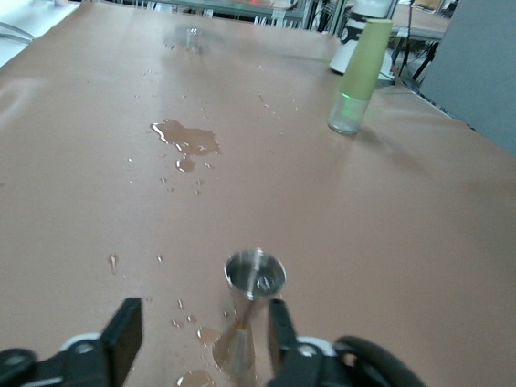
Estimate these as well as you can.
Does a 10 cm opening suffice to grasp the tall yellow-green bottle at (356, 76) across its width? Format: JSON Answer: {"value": true}
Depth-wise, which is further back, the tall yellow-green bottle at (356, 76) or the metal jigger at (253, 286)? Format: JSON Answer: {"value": "tall yellow-green bottle"}
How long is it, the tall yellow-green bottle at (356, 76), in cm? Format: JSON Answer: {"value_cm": 23.8}
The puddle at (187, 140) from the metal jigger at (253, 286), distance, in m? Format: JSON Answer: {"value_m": 0.463}
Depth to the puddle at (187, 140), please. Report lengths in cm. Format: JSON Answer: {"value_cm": 67.5}
